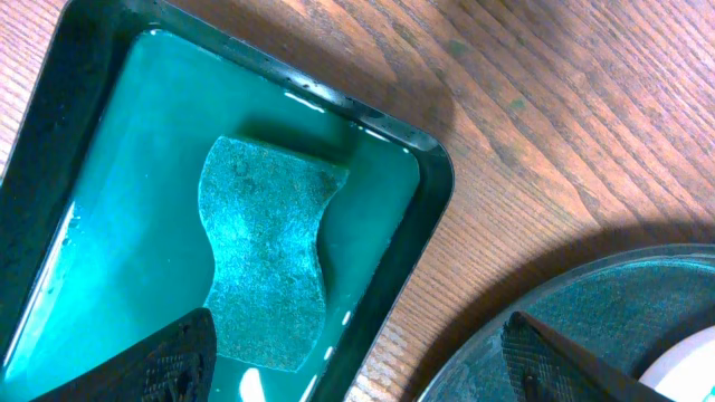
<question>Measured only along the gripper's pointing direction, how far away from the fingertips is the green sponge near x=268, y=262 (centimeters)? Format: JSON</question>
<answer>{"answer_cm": 8.2}</answer>
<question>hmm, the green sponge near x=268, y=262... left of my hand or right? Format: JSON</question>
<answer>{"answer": "left"}</answer>
